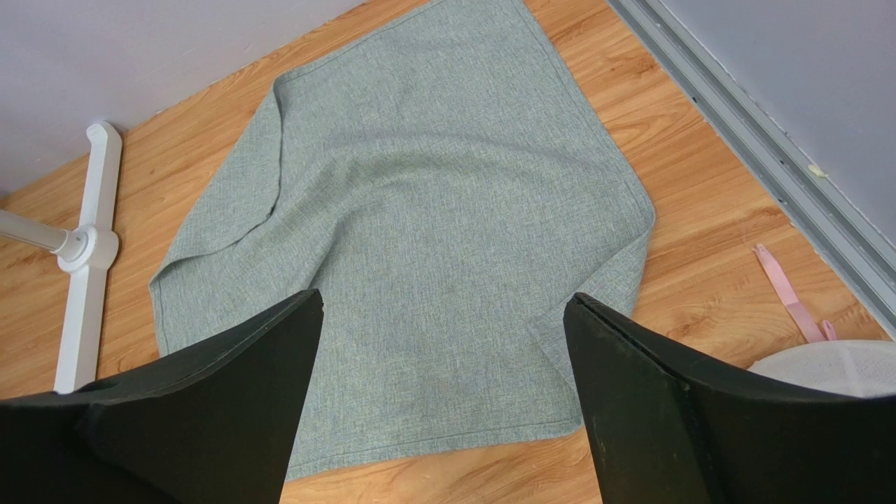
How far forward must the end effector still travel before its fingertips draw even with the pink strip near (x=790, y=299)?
Roughly 8.3 cm.
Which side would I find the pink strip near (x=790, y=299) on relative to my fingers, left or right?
My answer: right.
